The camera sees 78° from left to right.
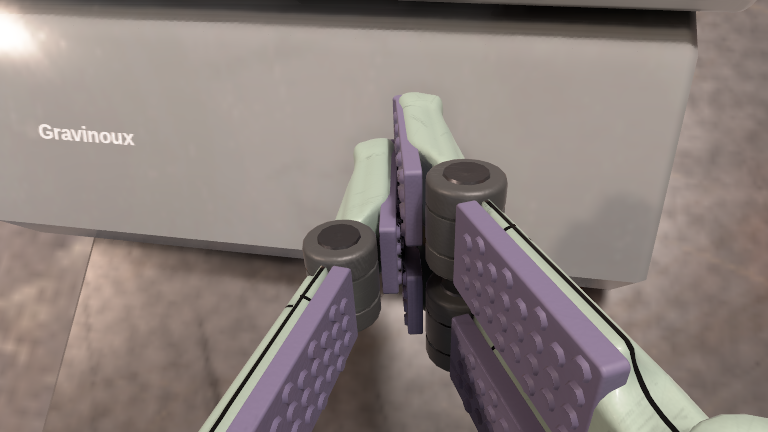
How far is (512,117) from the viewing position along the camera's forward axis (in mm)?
180

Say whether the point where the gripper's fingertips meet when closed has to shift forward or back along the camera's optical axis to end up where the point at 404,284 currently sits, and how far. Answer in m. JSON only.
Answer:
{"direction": "back", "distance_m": 0.022}

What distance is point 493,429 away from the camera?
0.275 ft

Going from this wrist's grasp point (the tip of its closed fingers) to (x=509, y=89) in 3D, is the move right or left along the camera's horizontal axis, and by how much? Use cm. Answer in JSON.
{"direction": "right", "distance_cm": 4.3}

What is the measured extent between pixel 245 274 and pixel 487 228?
19.0 centimetres

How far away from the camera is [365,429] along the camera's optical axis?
0.22 metres

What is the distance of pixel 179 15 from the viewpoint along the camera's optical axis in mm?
190

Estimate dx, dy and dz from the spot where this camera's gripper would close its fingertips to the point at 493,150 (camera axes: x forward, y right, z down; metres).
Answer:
(0.054, 0.038, -0.019)

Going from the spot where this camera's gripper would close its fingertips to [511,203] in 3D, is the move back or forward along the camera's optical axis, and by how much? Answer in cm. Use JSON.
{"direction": "forward", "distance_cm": 5.9}

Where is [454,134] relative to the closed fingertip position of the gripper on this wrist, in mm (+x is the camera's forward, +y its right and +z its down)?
(55, 23, -25)

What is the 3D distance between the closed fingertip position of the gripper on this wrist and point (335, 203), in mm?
73

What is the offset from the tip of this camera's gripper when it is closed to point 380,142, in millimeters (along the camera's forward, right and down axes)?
(3, -5, -14)

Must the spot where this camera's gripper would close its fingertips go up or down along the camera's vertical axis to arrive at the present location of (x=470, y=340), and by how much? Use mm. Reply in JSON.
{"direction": "down", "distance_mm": 30}

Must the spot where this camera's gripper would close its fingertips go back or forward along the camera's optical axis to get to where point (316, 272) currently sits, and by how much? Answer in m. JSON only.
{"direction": "back", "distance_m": 0.043}

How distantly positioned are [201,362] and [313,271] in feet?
0.55

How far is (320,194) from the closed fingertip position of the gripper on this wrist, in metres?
0.08

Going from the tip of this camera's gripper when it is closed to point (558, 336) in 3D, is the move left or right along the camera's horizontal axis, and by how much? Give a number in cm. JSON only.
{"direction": "right", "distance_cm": 1.7}

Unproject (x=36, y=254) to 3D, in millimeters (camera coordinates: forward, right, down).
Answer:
(1049, -765, 85)

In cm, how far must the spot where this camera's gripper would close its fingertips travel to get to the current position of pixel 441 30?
8.0

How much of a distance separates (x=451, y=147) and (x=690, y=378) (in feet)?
0.65
